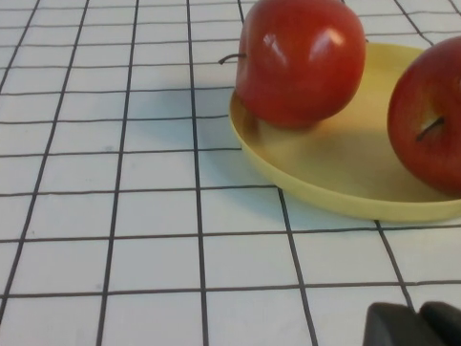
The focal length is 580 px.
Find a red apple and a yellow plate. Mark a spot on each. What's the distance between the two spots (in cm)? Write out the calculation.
Red apple: at (443, 105), depth ≈ 28.8 cm
Yellow plate: at (341, 167), depth ≈ 35.1 cm
Gap in the image plane ≈ 4.1 cm
Depth gap = 35.1 − 28.8 = 6.3 cm
Distance = √(gap in the image plane² + depth gap²) = √(4.1² + 6.3²) = 7.5 cm
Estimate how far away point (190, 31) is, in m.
0.504
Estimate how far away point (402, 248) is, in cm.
30.2
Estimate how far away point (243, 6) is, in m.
0.541
